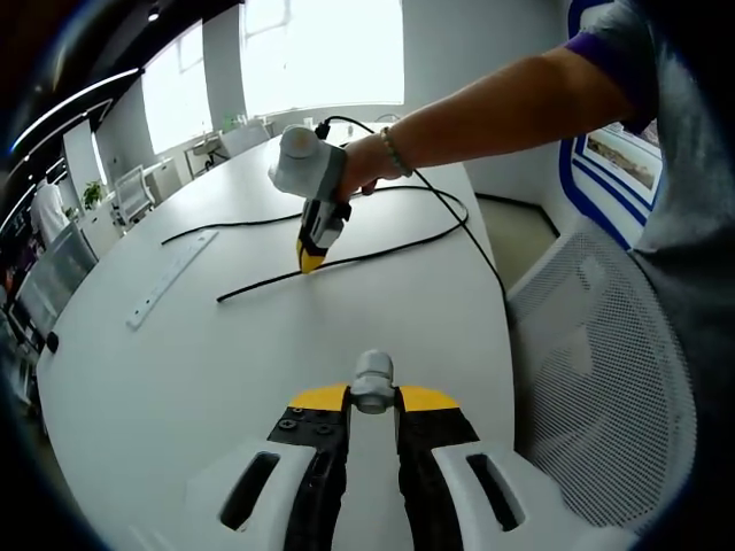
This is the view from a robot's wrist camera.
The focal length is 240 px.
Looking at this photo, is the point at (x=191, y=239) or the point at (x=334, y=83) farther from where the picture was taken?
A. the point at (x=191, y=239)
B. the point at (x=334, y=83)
B.
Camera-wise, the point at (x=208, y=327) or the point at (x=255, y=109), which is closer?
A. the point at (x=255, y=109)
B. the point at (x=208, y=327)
B.
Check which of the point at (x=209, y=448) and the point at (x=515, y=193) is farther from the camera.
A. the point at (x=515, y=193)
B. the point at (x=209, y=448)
A.
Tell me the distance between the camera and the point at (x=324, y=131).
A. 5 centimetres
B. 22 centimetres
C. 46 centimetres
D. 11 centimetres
B.
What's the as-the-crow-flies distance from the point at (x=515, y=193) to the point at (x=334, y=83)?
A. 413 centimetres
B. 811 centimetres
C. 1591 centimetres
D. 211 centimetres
D.
